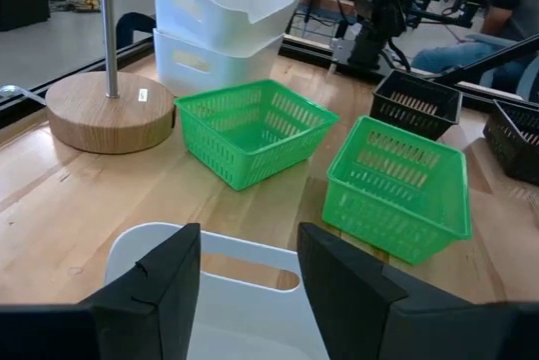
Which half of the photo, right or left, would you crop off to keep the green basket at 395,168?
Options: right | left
left
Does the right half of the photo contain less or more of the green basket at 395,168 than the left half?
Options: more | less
more
